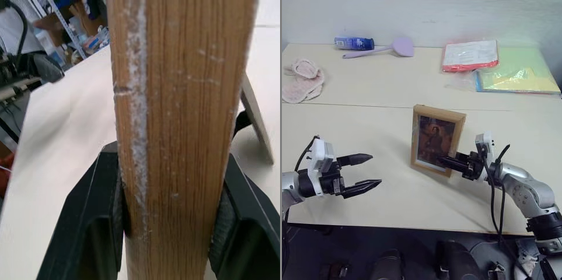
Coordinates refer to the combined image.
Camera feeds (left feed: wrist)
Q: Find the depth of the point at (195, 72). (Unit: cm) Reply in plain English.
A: Close to 5.4cm.
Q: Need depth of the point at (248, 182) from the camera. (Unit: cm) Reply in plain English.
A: 6.7cm, roughly.
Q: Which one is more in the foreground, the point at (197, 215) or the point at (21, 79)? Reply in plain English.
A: The point at (197, 215) is in front.
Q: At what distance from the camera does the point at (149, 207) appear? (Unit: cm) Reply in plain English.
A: Close to 6.1cm.
